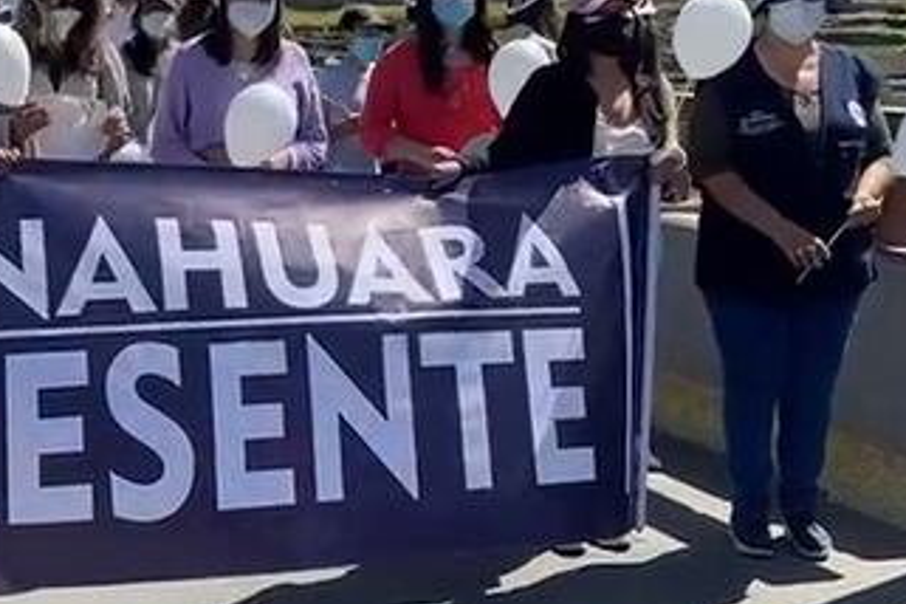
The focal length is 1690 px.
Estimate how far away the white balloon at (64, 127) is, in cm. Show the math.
Endpoints: (31, 140), (106, 139)
Real span ≈ 24.8 cm
Span in pixels = sqrt((106 - 31)^2 + (140 - 139)^2) = 75 px
Depth = focal length * real span / span in pixels = 1690 * 24.8 / 75 = 558.8 cm
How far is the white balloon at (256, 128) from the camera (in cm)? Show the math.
Endpoints: (260, 81), (260, 165)
Real span ≈ 26.2 cm
Span in pixels = 165 - 81 = 84 px
Depth = focal length * real span / span in pixels = 1690 * 26.2 / 84 = 527.1 cm
